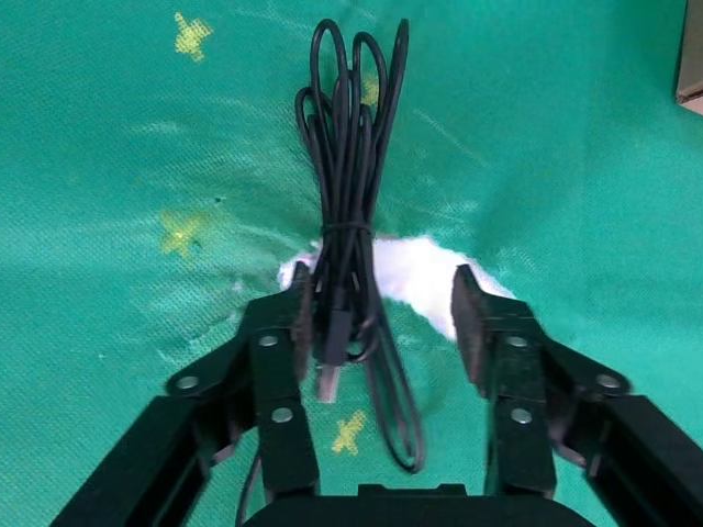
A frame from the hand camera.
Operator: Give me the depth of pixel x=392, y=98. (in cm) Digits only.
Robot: 18
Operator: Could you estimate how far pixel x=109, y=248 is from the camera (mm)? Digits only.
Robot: 160
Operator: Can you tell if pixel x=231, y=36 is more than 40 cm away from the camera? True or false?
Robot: false
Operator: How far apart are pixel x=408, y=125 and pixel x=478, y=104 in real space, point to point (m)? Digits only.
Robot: 0.03
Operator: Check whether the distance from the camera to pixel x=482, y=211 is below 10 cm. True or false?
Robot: false
